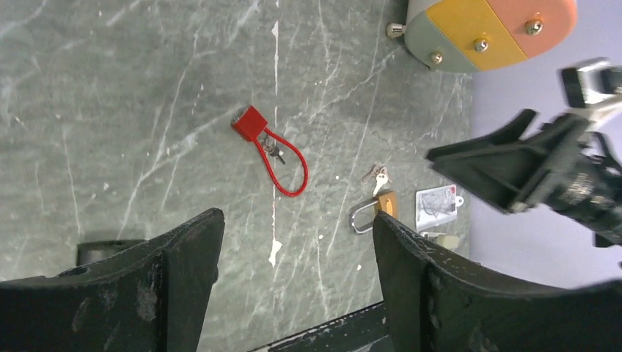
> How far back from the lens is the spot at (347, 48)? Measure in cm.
51.0 cm
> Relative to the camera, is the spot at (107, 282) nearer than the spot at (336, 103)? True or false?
true
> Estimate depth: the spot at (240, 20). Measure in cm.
38.8 cm
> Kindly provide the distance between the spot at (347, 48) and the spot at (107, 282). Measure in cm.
51.1 cm
